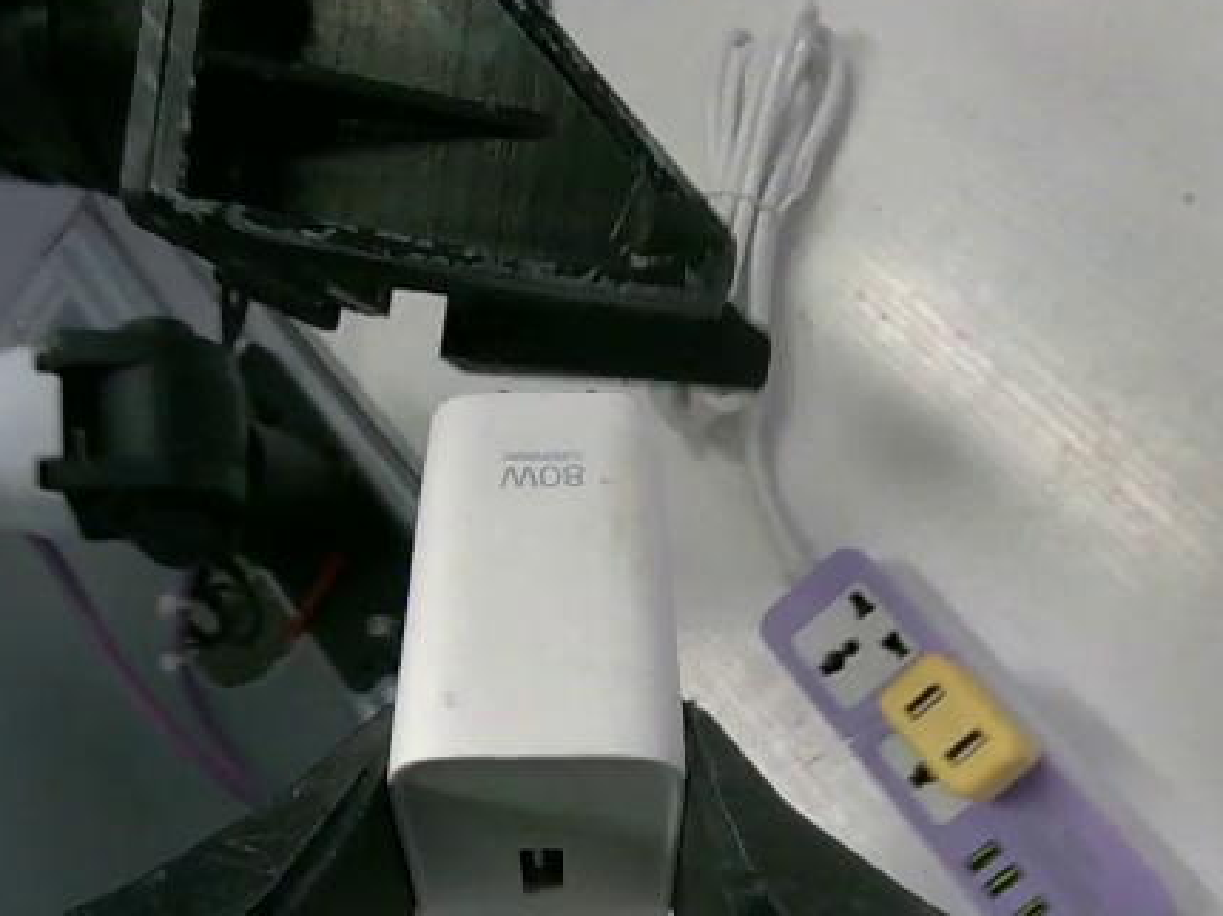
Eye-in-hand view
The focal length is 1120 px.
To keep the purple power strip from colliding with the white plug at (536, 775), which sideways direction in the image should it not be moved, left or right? left
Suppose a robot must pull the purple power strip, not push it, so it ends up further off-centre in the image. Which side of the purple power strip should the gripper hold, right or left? right
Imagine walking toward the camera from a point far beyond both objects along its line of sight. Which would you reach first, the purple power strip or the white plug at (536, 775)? the purple power strip
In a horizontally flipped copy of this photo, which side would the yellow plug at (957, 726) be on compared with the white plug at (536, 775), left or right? left
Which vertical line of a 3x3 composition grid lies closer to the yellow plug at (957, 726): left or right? right
